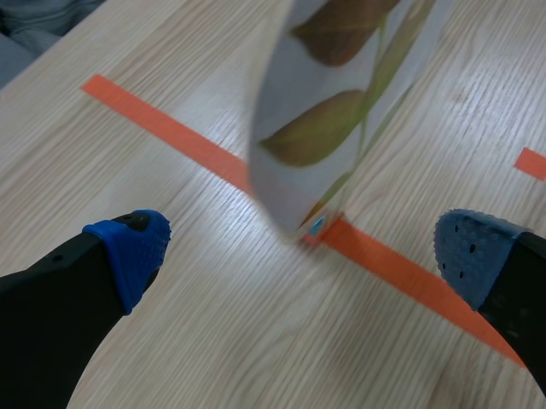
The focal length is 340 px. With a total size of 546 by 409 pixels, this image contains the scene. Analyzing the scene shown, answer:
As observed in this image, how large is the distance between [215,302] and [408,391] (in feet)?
0.373

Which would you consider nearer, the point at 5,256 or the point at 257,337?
the point at 257,337

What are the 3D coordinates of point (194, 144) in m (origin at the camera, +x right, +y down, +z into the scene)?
(-0.057, -0.047, 0.237)

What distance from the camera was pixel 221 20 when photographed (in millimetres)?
277

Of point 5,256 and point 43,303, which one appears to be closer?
point 43,303

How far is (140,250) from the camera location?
9.4 centimetres

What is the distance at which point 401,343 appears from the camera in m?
0.180

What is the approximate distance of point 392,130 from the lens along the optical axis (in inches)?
8.95

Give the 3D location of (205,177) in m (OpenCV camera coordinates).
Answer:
(-0.048, -0.022, 0.227)

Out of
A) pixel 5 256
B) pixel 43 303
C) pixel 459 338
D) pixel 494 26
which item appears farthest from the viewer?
pixel 494 26

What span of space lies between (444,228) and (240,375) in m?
0.136

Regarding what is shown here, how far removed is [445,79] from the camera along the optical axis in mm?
236

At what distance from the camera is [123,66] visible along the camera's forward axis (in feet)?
0.874

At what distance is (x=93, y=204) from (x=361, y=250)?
17.8cm

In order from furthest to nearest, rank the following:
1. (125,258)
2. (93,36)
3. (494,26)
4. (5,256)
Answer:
(93,36) → (494,26) → (5,256) → (125,258)

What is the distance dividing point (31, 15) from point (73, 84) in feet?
0.677

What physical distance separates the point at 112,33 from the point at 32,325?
0.292 metres

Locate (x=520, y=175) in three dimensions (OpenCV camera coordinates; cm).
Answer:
(15.4, -2.2, 20.9)

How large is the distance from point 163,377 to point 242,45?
24.1cm

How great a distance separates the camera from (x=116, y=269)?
86 mm

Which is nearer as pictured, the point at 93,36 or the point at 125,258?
the point at 125,258

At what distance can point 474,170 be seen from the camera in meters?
0.211

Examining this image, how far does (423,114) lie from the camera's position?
0.747 ft
